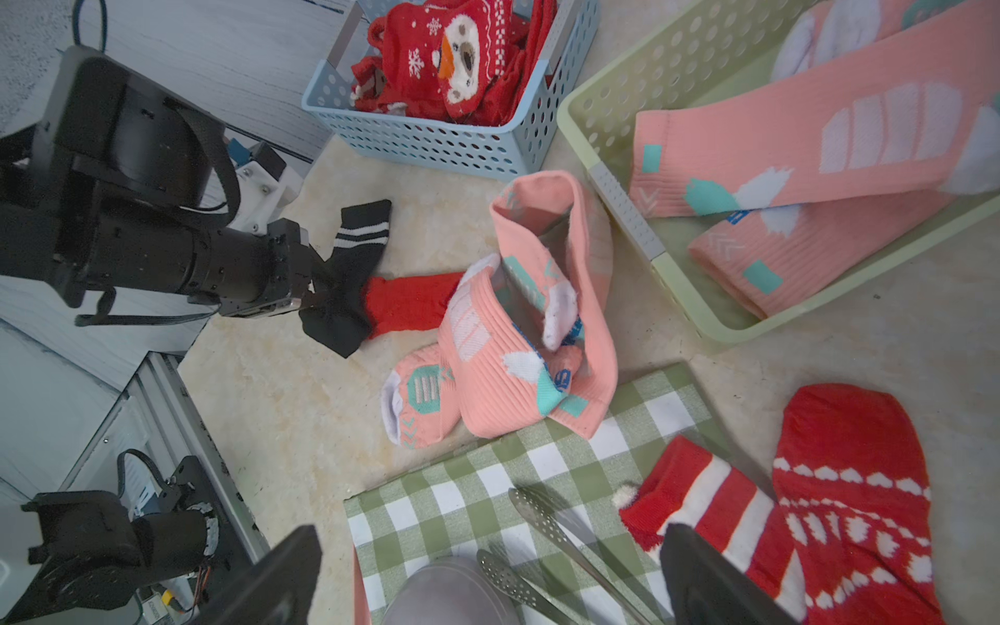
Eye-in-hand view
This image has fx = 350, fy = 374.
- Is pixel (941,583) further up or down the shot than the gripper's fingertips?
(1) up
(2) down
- 2
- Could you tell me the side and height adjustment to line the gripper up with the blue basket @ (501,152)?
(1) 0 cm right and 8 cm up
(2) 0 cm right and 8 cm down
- 1
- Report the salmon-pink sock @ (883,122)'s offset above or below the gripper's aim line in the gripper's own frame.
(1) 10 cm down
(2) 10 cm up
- 2
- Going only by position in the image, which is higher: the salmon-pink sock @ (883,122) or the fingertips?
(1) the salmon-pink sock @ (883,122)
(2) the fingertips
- 1
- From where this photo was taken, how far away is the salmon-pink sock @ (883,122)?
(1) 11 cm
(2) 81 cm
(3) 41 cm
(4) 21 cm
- 4
